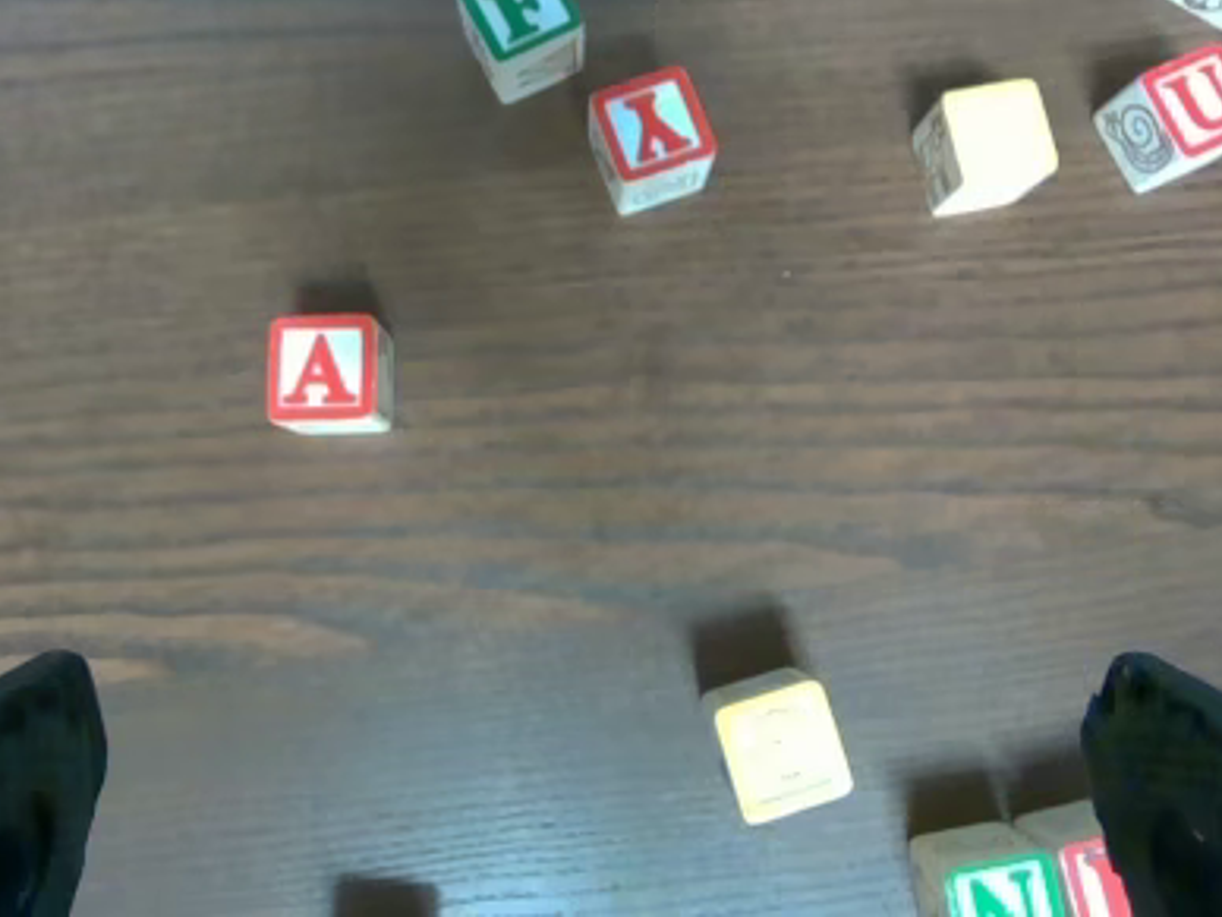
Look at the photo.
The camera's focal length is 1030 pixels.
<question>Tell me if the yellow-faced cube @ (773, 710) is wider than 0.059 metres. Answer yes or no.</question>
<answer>no</answer>
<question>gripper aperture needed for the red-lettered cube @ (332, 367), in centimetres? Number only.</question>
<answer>3.4</answer>
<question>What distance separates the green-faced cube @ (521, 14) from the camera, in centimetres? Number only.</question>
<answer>30.8</answer>
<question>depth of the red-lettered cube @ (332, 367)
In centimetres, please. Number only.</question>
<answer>28.7</answer>
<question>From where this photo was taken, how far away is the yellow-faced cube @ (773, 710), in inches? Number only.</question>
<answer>10.7</answer>
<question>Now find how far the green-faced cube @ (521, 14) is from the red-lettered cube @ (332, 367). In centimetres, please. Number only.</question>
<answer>12.0</answer>
